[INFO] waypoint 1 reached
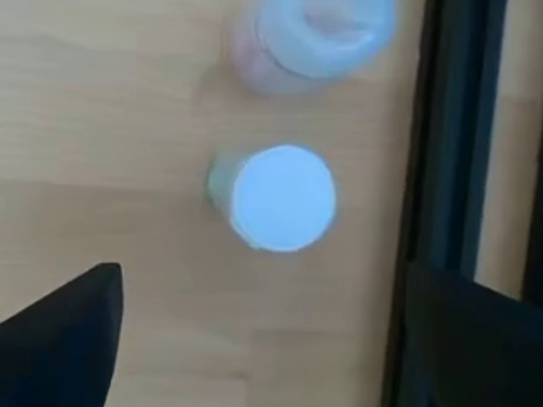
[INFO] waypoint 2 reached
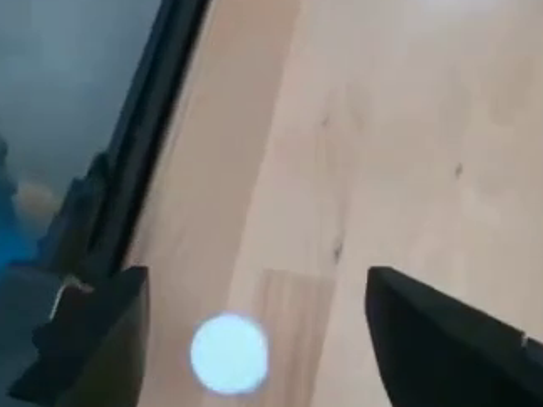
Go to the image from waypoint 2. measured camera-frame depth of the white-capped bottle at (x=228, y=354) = 0.19 metres
